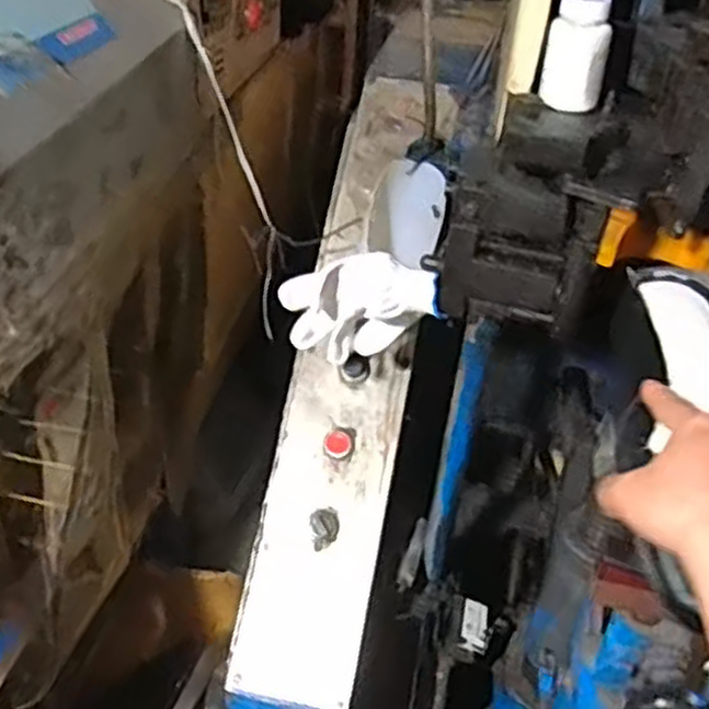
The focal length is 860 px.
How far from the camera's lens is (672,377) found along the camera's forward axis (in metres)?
0.59

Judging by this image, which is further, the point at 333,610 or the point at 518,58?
the point at 333,610

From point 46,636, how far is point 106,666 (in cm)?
48.9

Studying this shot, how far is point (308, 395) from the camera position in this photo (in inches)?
37.63

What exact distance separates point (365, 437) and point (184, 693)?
20.30 inches

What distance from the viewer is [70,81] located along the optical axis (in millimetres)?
692

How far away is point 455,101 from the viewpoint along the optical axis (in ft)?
3.35

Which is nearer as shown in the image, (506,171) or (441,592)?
(506,171)

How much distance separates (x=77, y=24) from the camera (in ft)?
2.44

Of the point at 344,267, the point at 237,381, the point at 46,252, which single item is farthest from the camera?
the point at 237,381

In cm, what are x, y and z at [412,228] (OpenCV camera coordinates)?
(6.4, -14.0, 95.1)

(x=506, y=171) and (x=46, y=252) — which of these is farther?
(x=506, y=171)

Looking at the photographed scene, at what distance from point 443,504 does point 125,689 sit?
0.58m

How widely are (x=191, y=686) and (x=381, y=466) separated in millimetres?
502

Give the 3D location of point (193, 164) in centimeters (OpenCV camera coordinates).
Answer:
(-18.9, -22.3, 99.4)

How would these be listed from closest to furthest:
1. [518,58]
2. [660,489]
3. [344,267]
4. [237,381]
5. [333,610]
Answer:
1. [660,489]
2. [518,58]
3. [344,267]
4. [333,610]
5. [237,381]

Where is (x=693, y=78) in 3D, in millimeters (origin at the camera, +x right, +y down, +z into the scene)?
(267, -218, 678)

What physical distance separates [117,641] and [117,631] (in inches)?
0.56

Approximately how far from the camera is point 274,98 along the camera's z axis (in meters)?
1.37

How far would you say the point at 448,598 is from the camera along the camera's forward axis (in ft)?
3.37

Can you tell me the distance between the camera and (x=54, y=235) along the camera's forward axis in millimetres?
671

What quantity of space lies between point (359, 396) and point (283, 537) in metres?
0.17

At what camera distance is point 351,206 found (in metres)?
1.04
